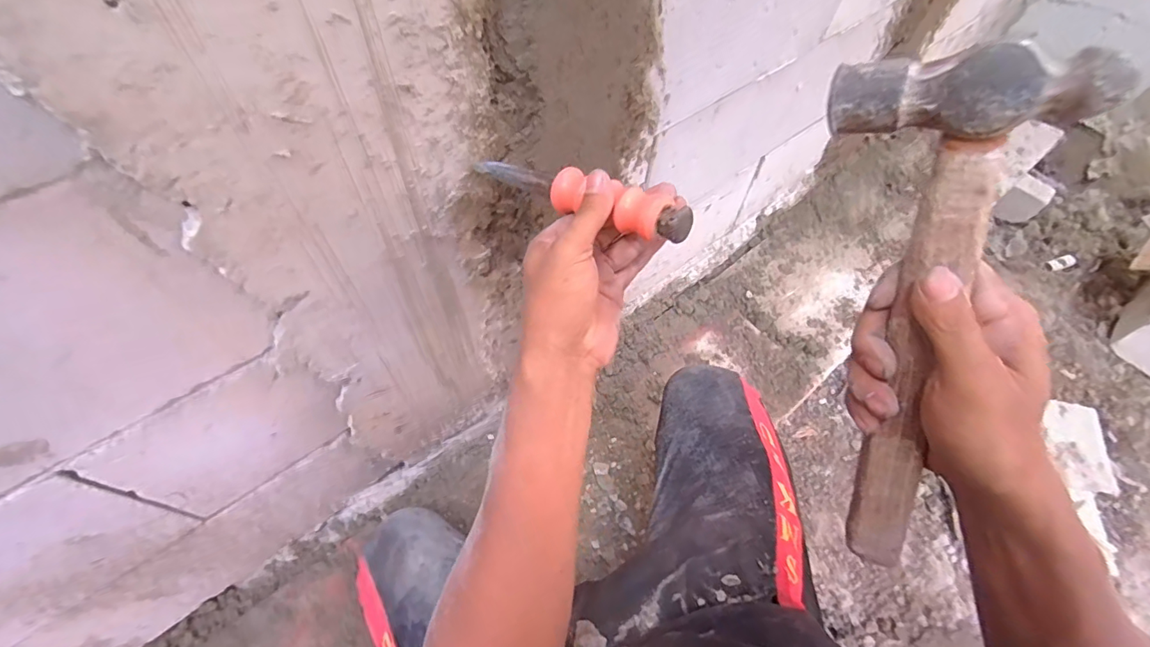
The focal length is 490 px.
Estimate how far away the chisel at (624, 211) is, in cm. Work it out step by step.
Endpoints: (477, 171), (692, 213)
Real size ≈ 16.2 cm
Size in the image = √((692 − 477)² + (213 − 171)²) = 219 px
Depth = focal length × real size ÷ size in the image = 490 × 16.2 ÷ 219 = 36.2 cm
